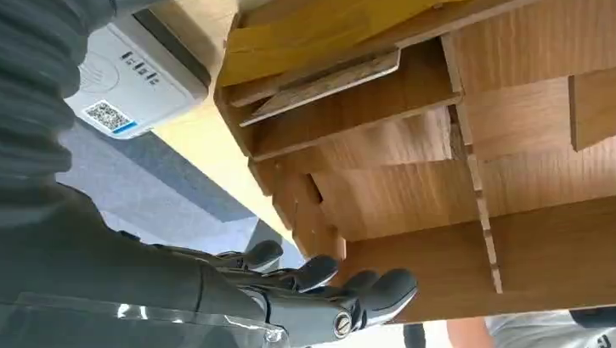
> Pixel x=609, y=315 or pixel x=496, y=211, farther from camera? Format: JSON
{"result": "pixel x=609, y=315"}
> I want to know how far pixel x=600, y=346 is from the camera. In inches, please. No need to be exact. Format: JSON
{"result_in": 28}
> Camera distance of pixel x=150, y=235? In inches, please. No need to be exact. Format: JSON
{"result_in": 84}
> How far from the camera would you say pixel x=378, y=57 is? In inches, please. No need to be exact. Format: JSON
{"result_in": 6}
